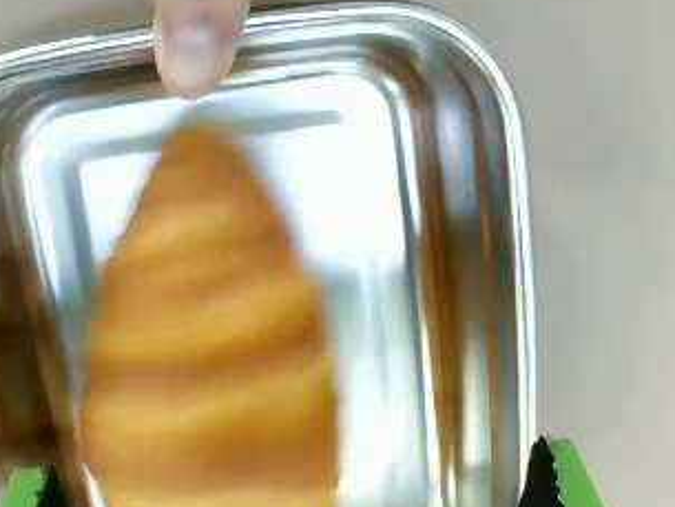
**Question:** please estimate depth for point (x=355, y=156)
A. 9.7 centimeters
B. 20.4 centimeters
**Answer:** B

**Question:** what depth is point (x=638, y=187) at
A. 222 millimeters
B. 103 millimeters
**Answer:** A

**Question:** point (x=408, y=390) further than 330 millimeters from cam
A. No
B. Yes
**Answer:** A

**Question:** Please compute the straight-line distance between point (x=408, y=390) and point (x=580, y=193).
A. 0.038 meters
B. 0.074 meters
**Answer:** B

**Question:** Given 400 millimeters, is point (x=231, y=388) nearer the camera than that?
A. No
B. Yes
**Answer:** B

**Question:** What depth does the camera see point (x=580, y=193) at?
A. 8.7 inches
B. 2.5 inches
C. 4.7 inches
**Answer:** A

